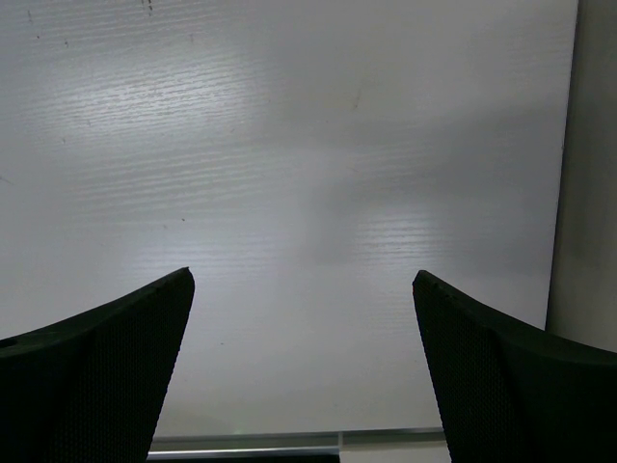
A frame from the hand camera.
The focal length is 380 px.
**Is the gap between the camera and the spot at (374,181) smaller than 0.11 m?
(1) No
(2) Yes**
1

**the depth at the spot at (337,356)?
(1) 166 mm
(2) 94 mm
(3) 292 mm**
3

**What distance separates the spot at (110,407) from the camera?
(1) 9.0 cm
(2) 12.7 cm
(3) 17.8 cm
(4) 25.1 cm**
1

